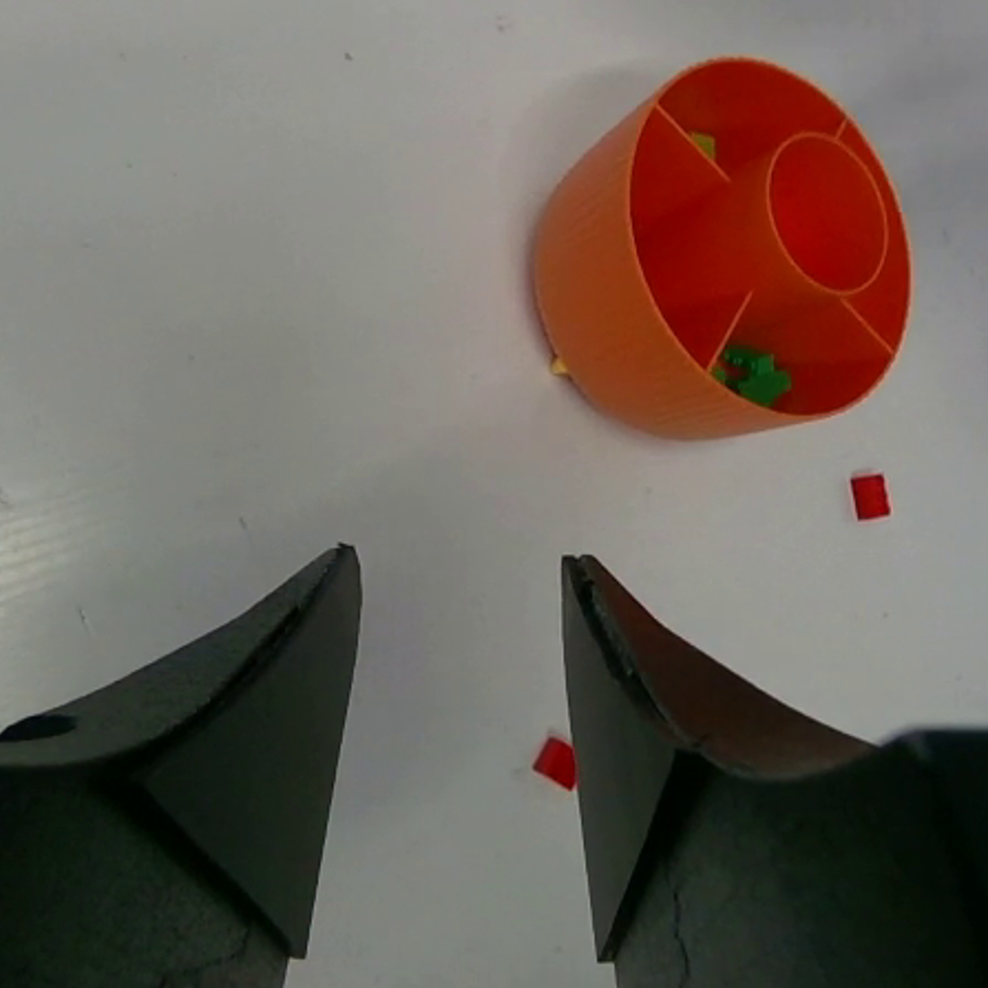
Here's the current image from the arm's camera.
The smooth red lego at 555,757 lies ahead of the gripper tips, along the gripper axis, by 6.0 cm.
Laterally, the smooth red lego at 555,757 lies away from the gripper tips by 3.3 cm right.
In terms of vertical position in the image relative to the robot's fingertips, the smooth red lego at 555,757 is further down.
